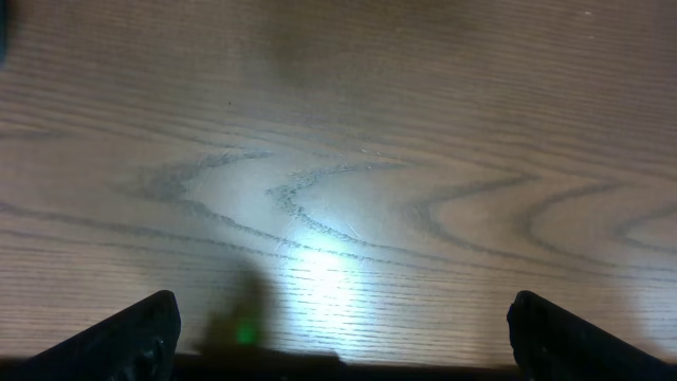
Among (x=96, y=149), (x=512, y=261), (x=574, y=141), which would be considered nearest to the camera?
(x=96, y=149)

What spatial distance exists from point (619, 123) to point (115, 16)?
392mm

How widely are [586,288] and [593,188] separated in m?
0.103

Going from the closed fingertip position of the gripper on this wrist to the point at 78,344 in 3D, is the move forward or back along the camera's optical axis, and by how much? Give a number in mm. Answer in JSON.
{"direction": "back", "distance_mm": 28}

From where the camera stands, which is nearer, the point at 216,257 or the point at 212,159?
the point at 212,159

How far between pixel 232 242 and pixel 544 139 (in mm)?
270

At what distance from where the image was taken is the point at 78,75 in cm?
23.4

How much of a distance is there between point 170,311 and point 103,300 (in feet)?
0.810

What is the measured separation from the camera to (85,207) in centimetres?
26.0

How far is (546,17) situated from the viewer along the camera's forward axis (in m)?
0.254

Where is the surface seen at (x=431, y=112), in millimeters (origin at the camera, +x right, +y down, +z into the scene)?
(70, -61, 266)

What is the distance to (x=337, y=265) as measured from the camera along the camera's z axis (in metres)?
0.295

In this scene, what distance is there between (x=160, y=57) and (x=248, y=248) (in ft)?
0.508

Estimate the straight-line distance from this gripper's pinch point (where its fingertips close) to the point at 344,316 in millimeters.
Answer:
231

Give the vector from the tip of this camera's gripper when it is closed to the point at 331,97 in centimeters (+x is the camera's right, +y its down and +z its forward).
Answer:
(-0.6, -10.3, 16.0)

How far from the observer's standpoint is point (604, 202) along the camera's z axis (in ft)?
1.001

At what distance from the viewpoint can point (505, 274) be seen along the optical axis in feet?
1.040

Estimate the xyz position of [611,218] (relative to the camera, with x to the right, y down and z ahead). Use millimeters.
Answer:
(248, 25, 311)

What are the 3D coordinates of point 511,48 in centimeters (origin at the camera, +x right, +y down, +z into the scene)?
(13.0, -10.9, 25.8)

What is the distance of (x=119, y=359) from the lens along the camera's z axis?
7.6 centimetres

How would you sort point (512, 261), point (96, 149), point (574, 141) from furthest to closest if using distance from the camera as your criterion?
point (512, 261)
point (574, 141)
point (96, 149)

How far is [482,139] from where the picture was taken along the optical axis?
27.7cm

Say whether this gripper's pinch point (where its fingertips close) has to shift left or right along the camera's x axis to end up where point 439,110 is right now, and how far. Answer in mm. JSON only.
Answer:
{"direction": "right", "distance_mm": 78}

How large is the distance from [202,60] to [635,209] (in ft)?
1.273

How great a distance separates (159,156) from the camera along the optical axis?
0.834 feet

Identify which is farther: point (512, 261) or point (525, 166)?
point (512, 261)
